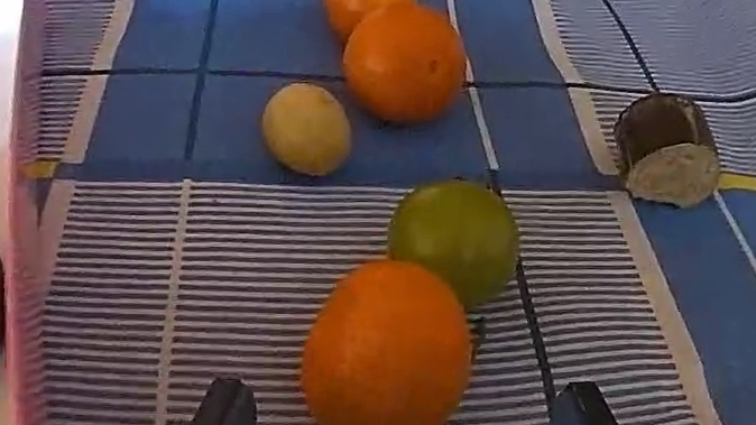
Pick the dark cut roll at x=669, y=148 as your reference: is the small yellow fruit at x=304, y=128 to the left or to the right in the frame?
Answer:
left
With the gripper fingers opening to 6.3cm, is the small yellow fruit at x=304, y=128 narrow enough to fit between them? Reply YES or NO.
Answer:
YES
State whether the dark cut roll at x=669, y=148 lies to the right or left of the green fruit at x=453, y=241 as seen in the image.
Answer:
right
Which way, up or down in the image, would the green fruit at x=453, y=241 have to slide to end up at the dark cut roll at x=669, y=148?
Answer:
up
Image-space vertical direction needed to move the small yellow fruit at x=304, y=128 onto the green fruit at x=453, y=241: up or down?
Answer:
down
